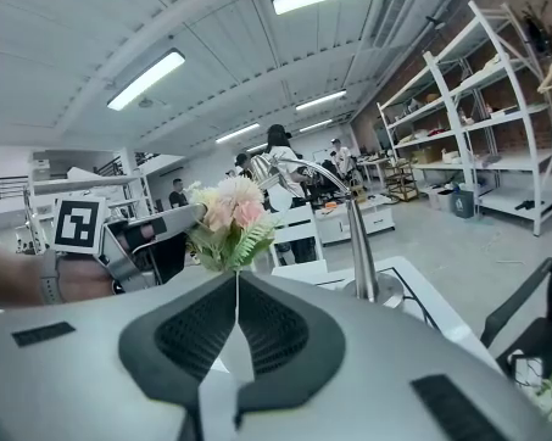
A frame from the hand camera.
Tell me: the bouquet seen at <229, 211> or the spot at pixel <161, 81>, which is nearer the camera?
the bouquet seen at <229, 211>
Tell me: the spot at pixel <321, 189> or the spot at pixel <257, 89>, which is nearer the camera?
the spot at pixel <257, 89>
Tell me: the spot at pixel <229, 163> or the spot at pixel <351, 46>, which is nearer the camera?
the spot at pixel <351, 46>
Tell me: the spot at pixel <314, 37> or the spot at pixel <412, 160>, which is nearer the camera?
the spot at pixel <314, 37>
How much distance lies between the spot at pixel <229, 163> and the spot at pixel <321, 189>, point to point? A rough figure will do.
approximately 247 cm
